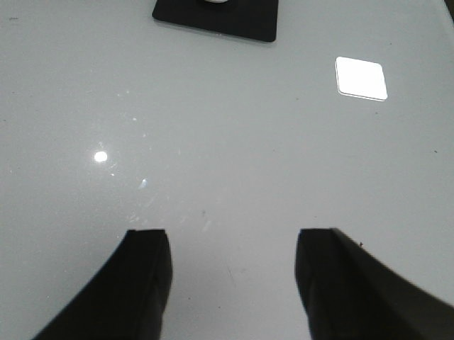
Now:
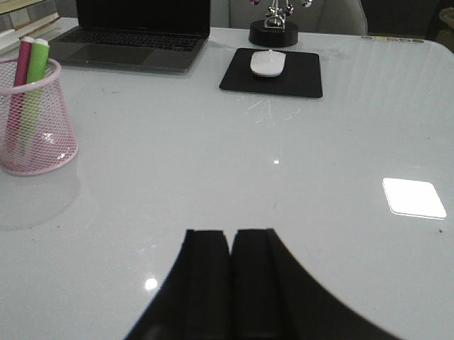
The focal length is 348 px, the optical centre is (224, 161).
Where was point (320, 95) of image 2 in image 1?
[273, 39]
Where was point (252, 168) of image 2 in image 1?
[182, 156]
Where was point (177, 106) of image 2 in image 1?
[97, 48]
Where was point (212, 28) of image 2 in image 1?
out of view
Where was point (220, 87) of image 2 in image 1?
[154, 16]
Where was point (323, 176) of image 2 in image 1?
[258, 169]
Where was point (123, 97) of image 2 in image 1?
[24, 27]
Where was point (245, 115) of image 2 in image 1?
[182, 69]
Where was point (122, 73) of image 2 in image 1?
out of view
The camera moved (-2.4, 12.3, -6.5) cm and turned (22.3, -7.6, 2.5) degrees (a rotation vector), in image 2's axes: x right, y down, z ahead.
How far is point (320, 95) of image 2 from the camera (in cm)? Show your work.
Same point in image 1: (273, 39)
Lens distortion: small
Corrected for the turn = (273, 39) rotated by (-22.3, 7.6, -2.5) degrees = (315, 175)
Disparity in y = 175 - 95 = 80 px
Pixels from centre = 175 - 161 = 14 px
Depth = (focal length * move down - pixels from centre * move ahead) / disparity = (348 * 12.3 - 14 * (-6.5)) / 80 = (4280.4 - (-91)) / 80 = 4371.4 / 80 = 54.6 cm
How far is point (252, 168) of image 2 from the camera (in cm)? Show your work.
Same point in image 1: (182, 156)
Lens distortion: small
Corrected for the turn = (182, 156) rotated by (-22.3, 7.6, -2.5) degrees = (230, 299)
Disparity in y = 299 - 168 = 131 px
Pixels from centre = 299 - 161 = 138 px
Depth = (focal length * move down - pixels from centre * move ahead) / disparity = (348 * 12.3 - 138 * (-6.5)) / 131 = (4280.4 - (-897)) / 131 = 5177.4 / 131 = 39.5 cm
